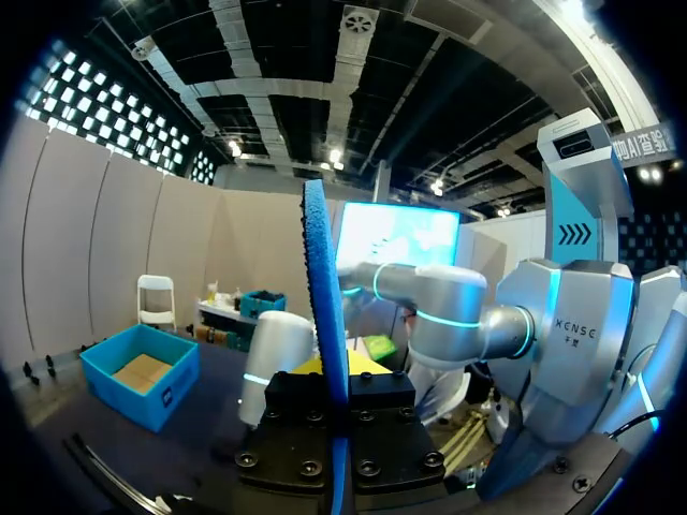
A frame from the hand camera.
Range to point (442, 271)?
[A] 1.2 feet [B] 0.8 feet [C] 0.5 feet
A
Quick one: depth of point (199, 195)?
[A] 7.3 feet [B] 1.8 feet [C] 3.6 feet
A
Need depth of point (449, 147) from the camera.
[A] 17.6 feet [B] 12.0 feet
A
